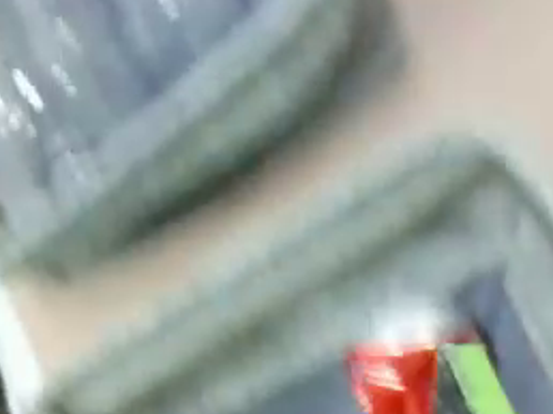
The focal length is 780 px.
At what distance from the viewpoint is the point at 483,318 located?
311 mm

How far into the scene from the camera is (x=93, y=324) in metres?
0.388

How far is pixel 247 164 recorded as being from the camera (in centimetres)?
37.0

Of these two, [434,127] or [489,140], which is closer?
[489,140]

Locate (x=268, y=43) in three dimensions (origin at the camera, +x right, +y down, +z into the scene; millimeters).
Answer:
(-2, -57, 270)

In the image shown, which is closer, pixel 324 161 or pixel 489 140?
pixel 489 140

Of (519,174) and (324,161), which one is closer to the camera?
(519,174)

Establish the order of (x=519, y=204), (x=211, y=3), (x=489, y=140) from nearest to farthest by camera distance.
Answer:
(x=489, y=140) → (x=519, y=204) → (x=211, y=3)

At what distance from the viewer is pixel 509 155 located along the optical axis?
23.9 centimetres

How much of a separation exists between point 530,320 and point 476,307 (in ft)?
0.075

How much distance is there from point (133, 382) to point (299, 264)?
0.279ft

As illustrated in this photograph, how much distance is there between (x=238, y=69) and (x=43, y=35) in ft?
0.499

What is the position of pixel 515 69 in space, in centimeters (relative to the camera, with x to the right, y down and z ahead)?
(10.6, -5.9, 33.2)

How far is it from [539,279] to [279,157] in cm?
13.2

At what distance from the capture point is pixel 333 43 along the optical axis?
294 millimetres

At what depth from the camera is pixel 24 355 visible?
1.791 ft

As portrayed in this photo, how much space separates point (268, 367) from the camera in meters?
0.335

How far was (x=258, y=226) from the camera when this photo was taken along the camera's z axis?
364mm

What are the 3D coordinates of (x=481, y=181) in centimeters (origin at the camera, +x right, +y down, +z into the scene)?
(7.8, -0.9, 29.1)

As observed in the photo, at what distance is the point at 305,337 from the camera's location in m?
0.331

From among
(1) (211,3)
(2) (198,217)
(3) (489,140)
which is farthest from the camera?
(2) (198,217)

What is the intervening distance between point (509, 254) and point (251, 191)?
0.125 meters

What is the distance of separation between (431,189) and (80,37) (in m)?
0.193
